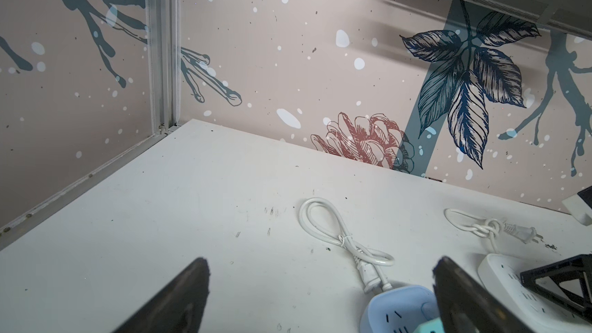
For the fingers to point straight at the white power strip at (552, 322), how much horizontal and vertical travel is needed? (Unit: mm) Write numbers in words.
Two hundred seventy-two millimetres right, two hundred fourteen millimetres down

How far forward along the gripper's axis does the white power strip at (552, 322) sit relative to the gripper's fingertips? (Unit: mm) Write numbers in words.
Eighty-five millimetres

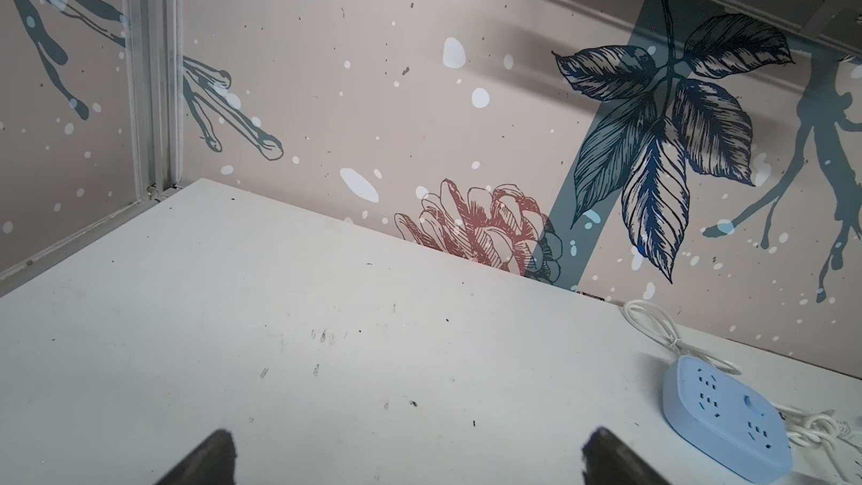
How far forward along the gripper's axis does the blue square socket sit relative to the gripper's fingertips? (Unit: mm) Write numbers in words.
One hundred seventy-six millimetres

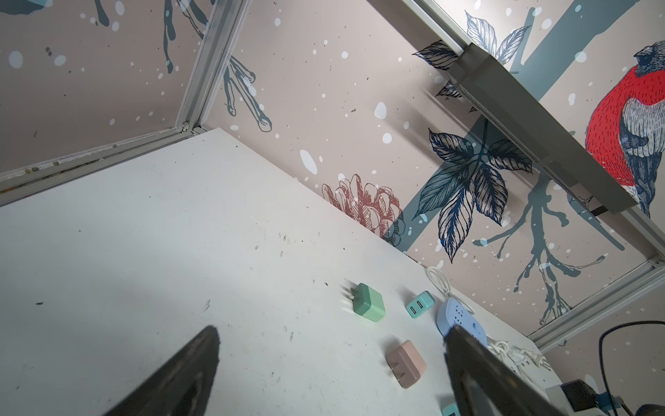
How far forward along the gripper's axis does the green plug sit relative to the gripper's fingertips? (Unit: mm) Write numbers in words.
One hundred ninety-seven millimetres

